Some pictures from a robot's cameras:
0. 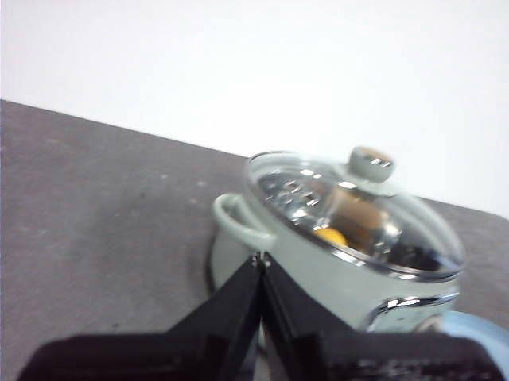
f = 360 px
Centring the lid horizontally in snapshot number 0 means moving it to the left.
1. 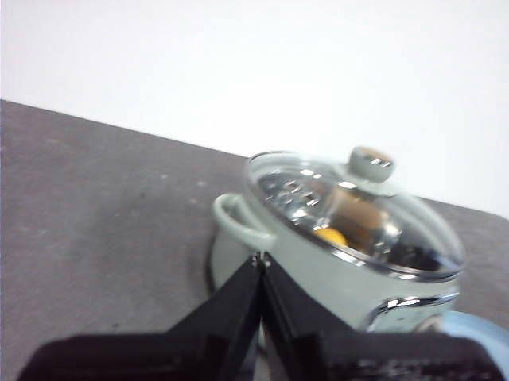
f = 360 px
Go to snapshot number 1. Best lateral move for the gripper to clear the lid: left.
